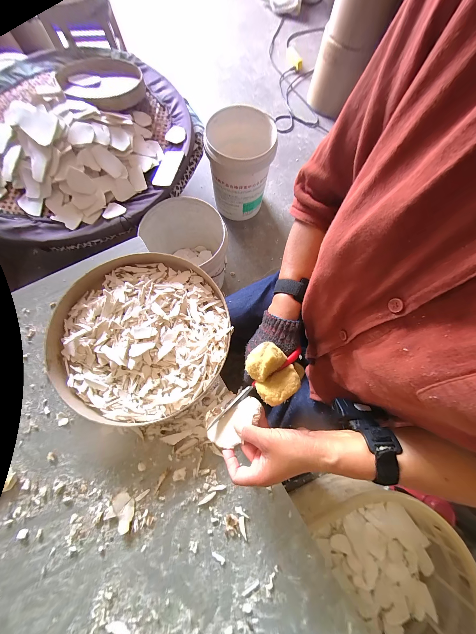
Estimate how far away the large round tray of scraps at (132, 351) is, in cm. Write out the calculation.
Endpoints: (44, 343), (230, 343)
Real span ≈ 34.2 cm
Span in pixels = 230 - 44 = 186 px
Focal length ≈ 200 px
Depth = focal length * real span / span in pixels = 200 * 34.2 / 186 = 36.8 cm
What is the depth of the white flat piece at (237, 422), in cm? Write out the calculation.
Endpoints: (215, 445), (261, 404)
Real span ≈ 9.2 cm
Span in pixels = sqrt((261 - 215)^2 + (445 - 404)^2) = 62 px
Depth = focal length * real span / span in pixels = 200 * 9.2 / 62 = 29.7 cm
